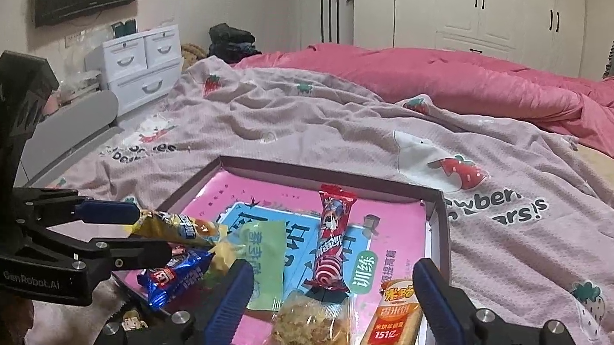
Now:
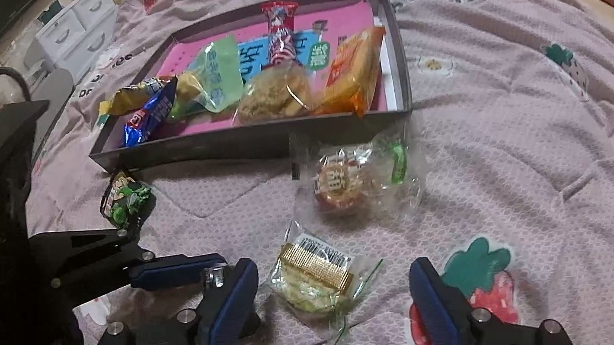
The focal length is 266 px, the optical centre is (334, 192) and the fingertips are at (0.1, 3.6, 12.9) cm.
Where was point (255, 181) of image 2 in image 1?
out of view
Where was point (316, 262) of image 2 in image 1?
out of view
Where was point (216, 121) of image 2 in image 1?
[246, 316]
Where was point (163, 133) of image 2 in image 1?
[189, 300]
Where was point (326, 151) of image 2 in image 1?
out of view
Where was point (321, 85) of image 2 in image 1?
[362, 329]
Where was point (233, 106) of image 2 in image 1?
[268, 312]
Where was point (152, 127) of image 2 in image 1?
[178, 293]
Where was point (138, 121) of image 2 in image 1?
[165, 281]
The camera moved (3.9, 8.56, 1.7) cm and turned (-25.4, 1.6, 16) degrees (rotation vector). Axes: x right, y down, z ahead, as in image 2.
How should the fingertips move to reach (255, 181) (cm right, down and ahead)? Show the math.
In image 1: out of view, so can't triangulate
Estimated depth ~ 17.4 cm
Right of the camera ~ -5.4 cm
Down from the camera ~ -0.7 cm
From the fingertips = (right, down, depth) - fingertips = (-5.4, -0.7, 17.4) - (0.1, 3.6, 12.9) = (-5.5, -4.3, 4.5) cm
Would closing now pinch that exact spot? no
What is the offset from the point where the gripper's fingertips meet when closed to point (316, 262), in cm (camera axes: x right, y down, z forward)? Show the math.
In image 1: out of view, so can't triangulate
Estimated depth ~ 11.8 cm
Right of the camera = (x - centre x) * depth / focal length = (316 - 334) * 11.8 / 266 = -0.8 cm
Down from the camera = (y - centre y) * depth / focal length = (262 - 192) * 11.8 / 266 = 3.1 cm
From the fingertips = (right, down, depth) - fingertips = (-0.8, 3.1, 11.8) - (0.1, 3.6, 12.9) = (-0.9, -0.5, -1.1) cm
Would closing now pinch that exact spot? yes
